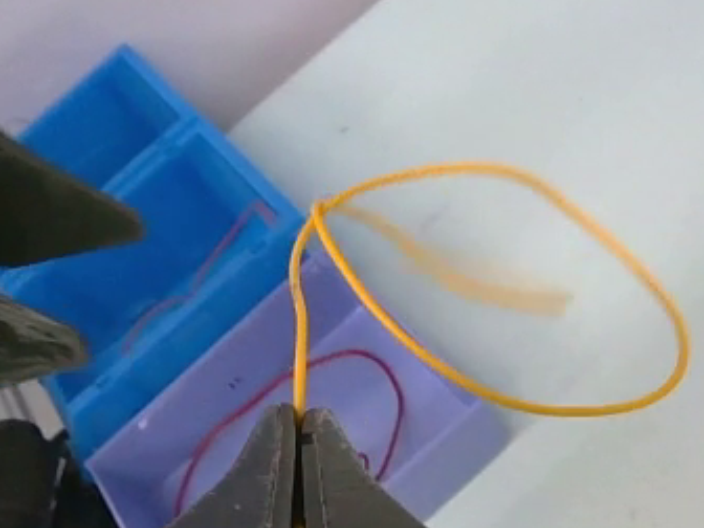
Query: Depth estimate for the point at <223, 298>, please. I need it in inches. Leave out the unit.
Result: 21.5
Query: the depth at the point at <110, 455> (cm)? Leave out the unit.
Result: 54.7
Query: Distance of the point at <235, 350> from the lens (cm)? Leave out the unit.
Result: 56.5
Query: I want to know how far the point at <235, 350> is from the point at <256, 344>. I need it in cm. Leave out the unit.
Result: 1.6
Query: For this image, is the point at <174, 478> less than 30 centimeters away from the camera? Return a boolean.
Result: false
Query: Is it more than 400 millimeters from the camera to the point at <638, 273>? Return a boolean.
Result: true
